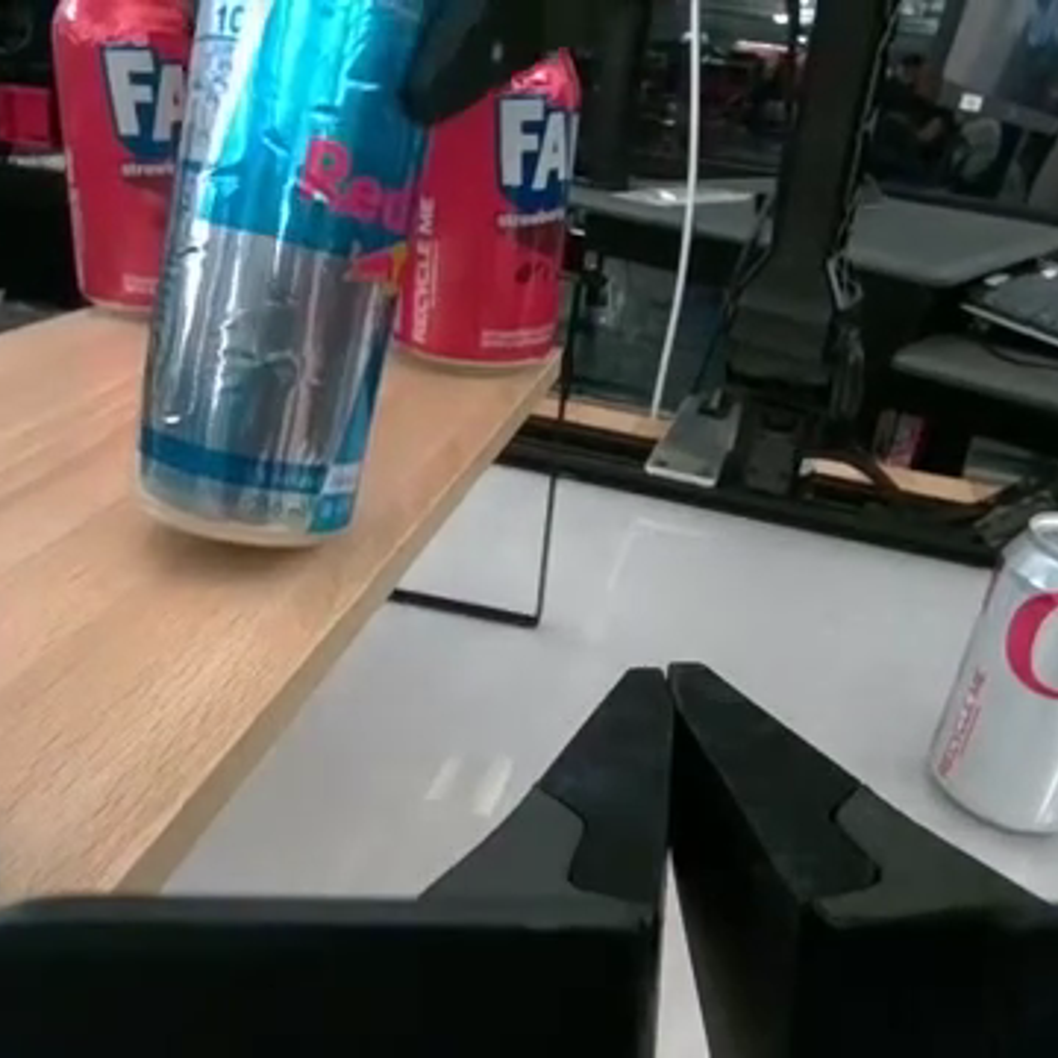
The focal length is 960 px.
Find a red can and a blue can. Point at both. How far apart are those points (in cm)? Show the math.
Red can: at (104, 86), depth ≈ 34.8 cm
Blue can: at (301, 142), depth ≈ 18.8 cm
Gap in the image plane ≈ 14.7 cm
Depth gap = 34.8 − 18.8 = 16.0 cm
Distance = √(gap in the image plane² + depth gap²) = √(14.7² + 16.0²) = 21.7 cm
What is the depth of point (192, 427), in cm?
20.2
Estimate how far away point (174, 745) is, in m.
0.164
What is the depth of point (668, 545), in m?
0.599
